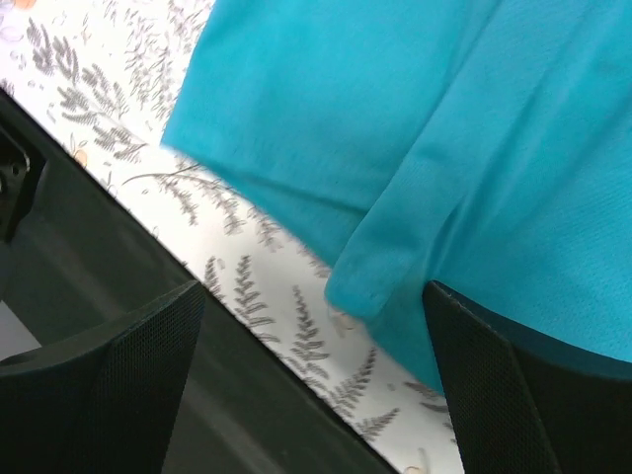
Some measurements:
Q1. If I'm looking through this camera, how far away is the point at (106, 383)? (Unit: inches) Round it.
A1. 3

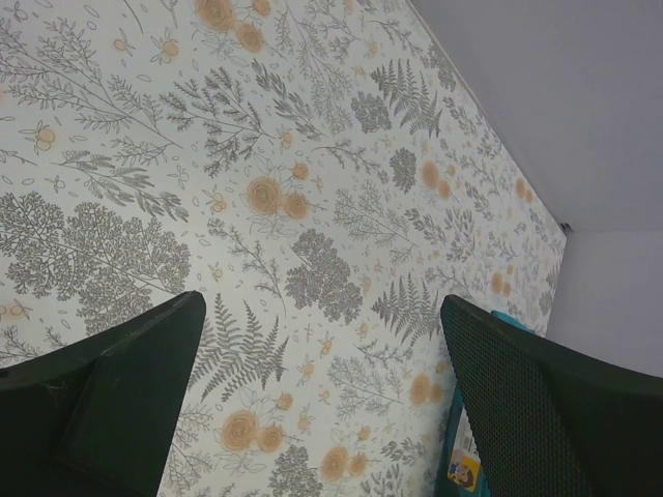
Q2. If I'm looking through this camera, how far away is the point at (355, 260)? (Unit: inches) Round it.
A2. 20

